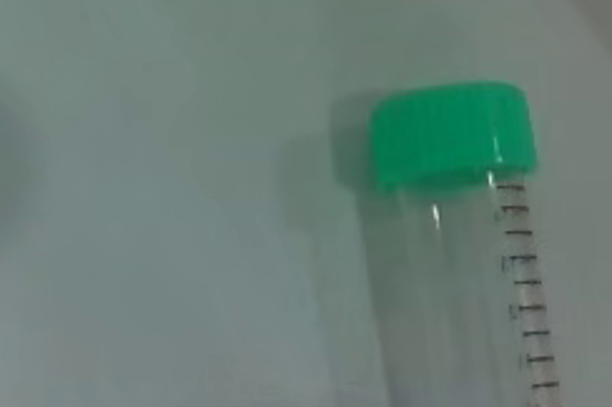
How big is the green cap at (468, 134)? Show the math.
Real size ≈ 1.9 cm
Edges: (373, 144), (530, 128)
Apparent size = √((530 − 373)² + (144 − 128)²) = 158 px
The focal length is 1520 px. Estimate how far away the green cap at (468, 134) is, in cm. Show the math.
Distance = focal length × real size ÷ apparent size = 1520 × 1.9 ÷ 158 = 18.3 cm
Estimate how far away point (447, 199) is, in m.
0.196
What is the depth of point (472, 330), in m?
0.193
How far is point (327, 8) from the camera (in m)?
0.200
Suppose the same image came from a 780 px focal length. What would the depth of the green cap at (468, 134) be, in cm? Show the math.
Distance = focal length × real size ÷ apparent size = 780 × 1.9 ÷ 158 = 9.4 cm
